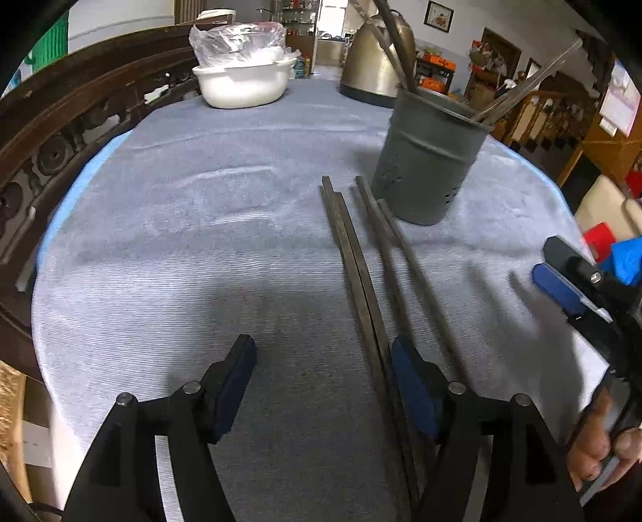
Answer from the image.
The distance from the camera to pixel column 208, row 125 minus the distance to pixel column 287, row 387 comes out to 6 inches.
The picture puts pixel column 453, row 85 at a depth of 116 inches.
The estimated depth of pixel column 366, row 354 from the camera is 5 inches.
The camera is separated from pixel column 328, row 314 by 5 inches.
